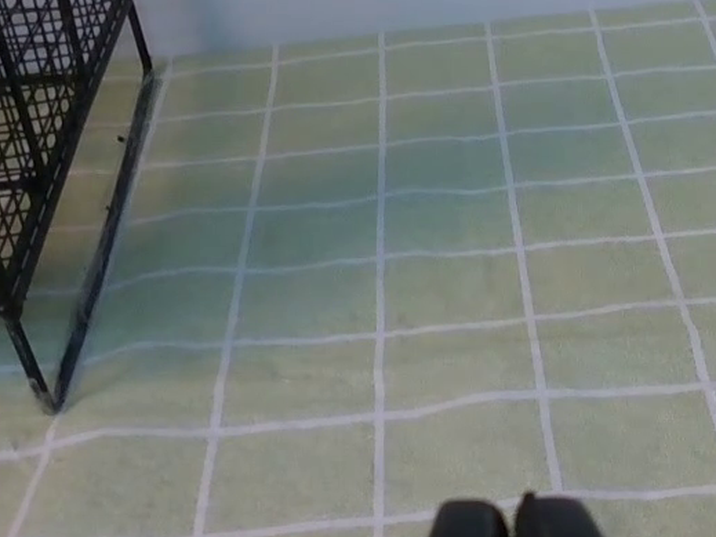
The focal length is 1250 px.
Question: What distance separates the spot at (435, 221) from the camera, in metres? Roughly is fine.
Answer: 0.45 m, roughly.

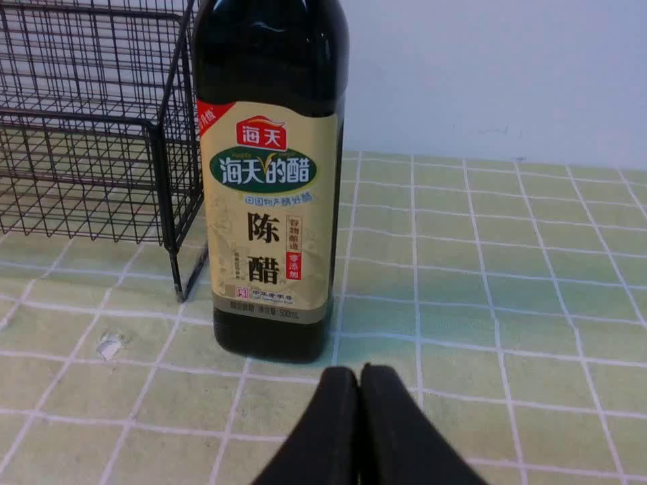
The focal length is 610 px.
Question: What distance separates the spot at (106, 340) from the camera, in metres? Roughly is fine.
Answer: 0.36 m, roughly.

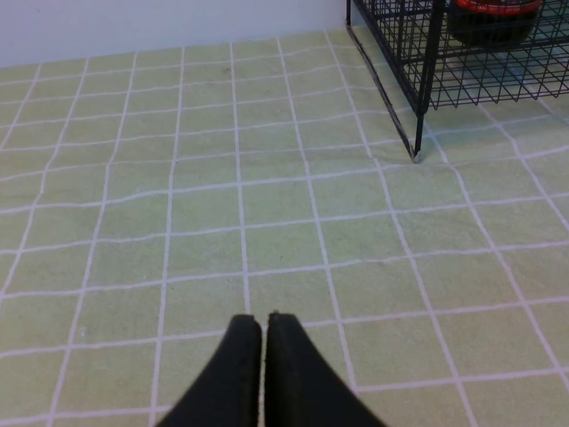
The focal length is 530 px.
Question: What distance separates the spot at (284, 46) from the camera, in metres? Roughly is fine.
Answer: 0.51 m, roughly.

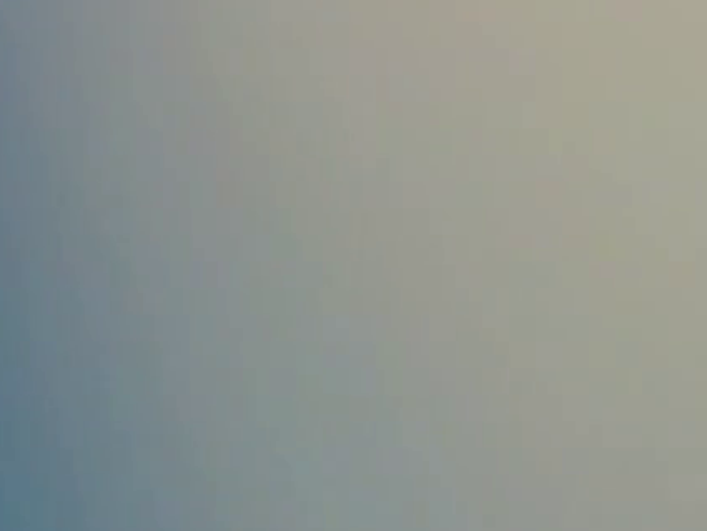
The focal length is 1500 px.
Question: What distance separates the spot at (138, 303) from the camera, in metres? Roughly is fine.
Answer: 0.40 m, roughly.

